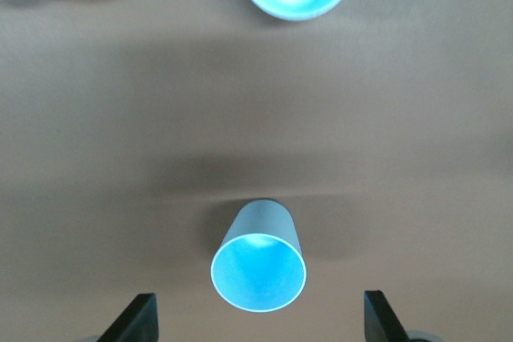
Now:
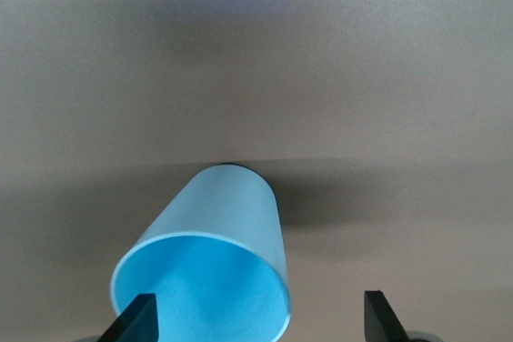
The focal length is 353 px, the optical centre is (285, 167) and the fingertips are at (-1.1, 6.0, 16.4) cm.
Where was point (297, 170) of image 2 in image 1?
[305, 202]
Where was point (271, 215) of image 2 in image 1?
[292, 228]
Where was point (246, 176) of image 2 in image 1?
[275, 205]
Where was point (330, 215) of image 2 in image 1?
[327, 229]
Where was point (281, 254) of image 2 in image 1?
[299, 250]
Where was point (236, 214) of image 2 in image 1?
[274, 225]
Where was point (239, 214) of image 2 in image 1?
[277, 226]
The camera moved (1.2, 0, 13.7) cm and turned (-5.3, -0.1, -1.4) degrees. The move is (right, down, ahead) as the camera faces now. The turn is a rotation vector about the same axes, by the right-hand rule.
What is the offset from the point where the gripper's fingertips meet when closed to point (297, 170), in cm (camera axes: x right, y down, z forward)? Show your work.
In image 1: (305, 202)
Lens distortion: small
With the camera's turn undone = (305, 202) rotated by (5.3, 0.1, 1.4) degrees = (305, 170)
Disparity in x = 305 - 297 = 8 px, too small to triangulate
Depth by eye: about 20.9 cm
Right of the camera = (x - centre x) * depth / focal length = (297 - 285) * 20.9 / 353 = 0.7 cm
Down from the camera = (y - centre y) * depth / focal length = (170 - 167) * 20.9 / 353 = 0.2 cm
Offset = (right, down, depth) - fingertips = (0.7, 0.2, 20.9) - (-1.1, 6.0, 16.4) = (1.8, -5.8, 4.5) cm
If I closed now, would that point be between the fingertips? no
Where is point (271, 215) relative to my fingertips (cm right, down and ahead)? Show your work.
In image 1: (292, 228)
Lens distortion: small
With the camera's turn undone = (292, 228) rotated by (5.3, 0.1, 1.4) degrees = (291, 195)
Disparity in x = 291 - 271 = 20 px
Pixels from centre = 291 - 285 = 6 px
Depth = (focal length * move right - pixels from centre * move ahead) / disparity = (353 * 1.2 - 6 * 13.7) / 20 = (423.6 - 82.2) / 20 = 341.4 / 20 = 17.1 cm
Right of the camera = (x - centre x) * depth / focal length = (271 - 285) * 17.1 / 353 = -0.7 cm
Down from the camera = (y - centre y) * depth / focal length = (215 - 167) * 17.1 / 353 = 2.3 cm
Offset = (right, down, depth) - fingertips = (-0.7, 2.3, 17.1) - (-1.1, 6.0, 16.4) = (0.4, -3.7, 0.7) cm
If I closed now, would that point be between the fingertips? no
